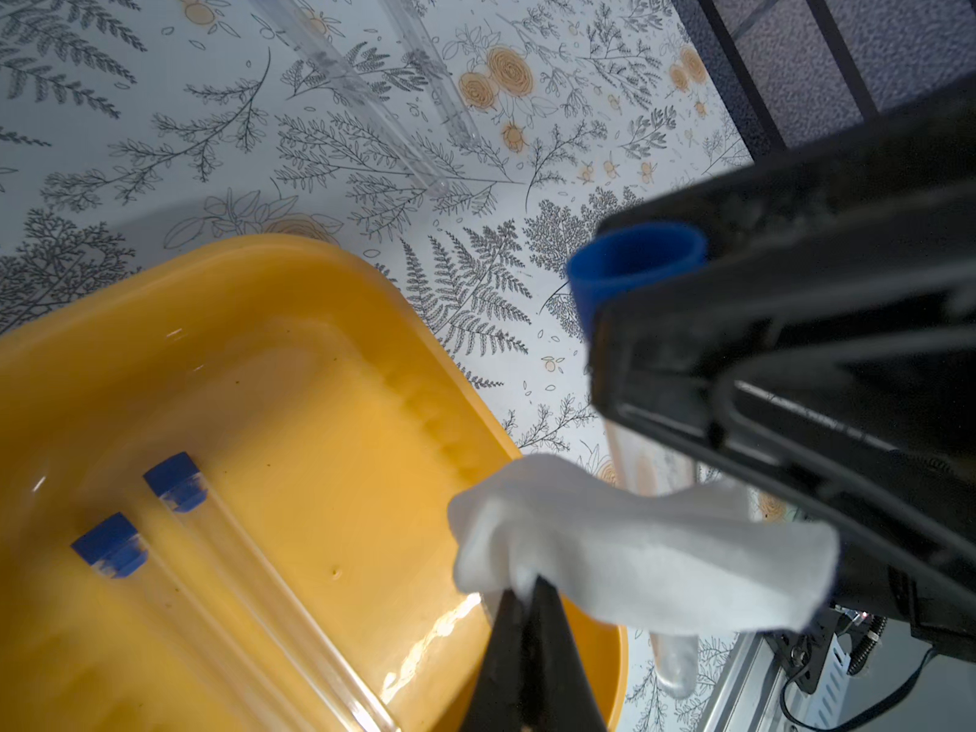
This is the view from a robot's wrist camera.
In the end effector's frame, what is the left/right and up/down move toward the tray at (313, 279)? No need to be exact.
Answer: left: 9 cm, up: 4 cm
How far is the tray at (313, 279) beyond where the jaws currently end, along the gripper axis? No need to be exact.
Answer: 10 cm
